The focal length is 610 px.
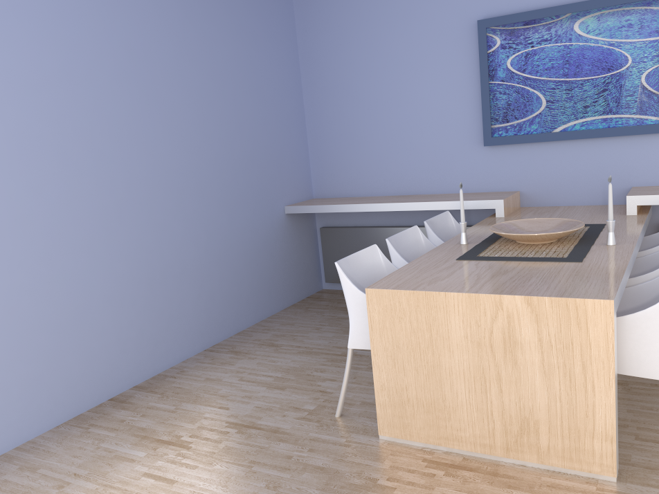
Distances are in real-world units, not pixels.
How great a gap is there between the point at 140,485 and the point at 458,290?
5.20 feet

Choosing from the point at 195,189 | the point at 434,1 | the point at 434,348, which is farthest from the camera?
the point at 434,1

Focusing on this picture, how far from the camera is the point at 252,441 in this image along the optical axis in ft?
9.59

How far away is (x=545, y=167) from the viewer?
4444 millimetres

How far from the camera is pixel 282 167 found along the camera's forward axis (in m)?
5.09

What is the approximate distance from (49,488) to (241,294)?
214 cm

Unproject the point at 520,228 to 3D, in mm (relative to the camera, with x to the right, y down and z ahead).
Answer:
(1091, -105, 3482)

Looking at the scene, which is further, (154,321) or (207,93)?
(207,93)

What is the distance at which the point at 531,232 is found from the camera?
3.44 metres

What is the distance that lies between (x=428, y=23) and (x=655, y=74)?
1.65m

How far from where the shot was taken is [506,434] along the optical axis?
8.20ft

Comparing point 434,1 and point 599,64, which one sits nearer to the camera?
point 599,64

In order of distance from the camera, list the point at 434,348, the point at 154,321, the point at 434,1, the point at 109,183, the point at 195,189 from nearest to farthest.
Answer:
the point at 434,348 → the point at 109,183 → the point at 154,321 → the point at 195,189 → the point at 434,1

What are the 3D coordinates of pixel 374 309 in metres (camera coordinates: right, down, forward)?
(0.20, 0.28, 2.69)

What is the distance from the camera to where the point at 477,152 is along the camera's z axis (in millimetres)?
4673

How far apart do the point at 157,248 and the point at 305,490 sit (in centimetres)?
201

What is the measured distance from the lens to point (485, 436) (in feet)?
8.36

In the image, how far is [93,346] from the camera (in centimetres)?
351

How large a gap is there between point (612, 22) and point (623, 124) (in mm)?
663

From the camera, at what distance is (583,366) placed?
2284 millimetres

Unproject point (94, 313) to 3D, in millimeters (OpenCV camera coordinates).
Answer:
(-1339, 377, 3520)

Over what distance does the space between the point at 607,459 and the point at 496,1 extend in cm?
330

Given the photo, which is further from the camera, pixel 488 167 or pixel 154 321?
pixel 488 167
